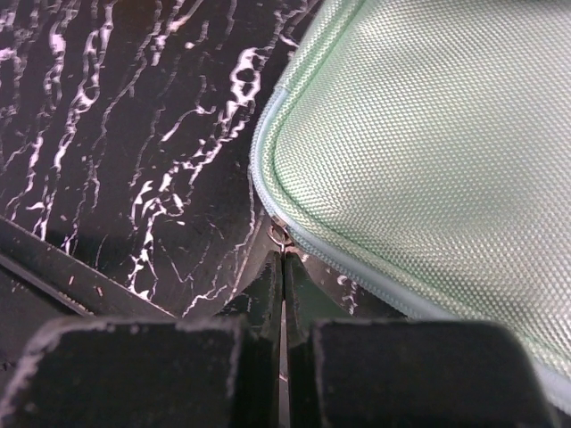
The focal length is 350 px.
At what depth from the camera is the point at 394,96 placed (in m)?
0.146

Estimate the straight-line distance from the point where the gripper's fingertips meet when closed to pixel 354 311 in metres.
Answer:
0.078

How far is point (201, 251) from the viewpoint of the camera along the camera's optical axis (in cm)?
24.8

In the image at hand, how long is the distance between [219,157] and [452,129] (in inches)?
6.36

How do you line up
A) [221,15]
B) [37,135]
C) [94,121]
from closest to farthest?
[221,15]
[94,121]
[37,135]

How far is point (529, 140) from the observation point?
0.446 ft

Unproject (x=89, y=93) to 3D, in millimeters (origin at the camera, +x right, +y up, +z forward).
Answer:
(-178, 111, 309)

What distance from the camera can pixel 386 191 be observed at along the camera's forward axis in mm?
142

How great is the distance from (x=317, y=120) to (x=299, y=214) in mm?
41

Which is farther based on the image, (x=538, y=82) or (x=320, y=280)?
(x=320, y=280)

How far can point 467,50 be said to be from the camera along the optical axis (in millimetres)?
142

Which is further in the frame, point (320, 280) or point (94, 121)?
point (94, 121)

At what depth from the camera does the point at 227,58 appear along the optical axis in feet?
0.857

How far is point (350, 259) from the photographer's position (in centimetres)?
14.0

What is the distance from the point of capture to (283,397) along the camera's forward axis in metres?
0.093

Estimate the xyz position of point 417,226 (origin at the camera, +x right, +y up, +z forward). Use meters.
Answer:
(0.053, -0.003, 0.143)

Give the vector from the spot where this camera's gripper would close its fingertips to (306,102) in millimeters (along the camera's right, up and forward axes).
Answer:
(9, 69, 2)

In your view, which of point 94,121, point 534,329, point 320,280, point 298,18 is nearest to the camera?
point 534,329

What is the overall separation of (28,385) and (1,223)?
0.392 m

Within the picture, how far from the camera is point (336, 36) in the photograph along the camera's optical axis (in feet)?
0.500

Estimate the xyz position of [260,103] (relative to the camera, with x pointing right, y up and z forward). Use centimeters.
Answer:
(-2.0, 8.1, 24.6)

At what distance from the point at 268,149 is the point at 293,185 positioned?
1.8 cm

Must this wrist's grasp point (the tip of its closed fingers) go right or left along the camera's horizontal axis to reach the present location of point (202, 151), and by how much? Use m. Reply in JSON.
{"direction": "left", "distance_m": 0.062}

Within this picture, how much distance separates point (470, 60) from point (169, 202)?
0.211 meters

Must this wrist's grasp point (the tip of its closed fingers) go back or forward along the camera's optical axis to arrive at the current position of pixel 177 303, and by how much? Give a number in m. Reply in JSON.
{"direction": "forward", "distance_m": 0.100}

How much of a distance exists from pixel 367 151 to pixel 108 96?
257mm

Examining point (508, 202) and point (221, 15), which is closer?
point (508, 202)
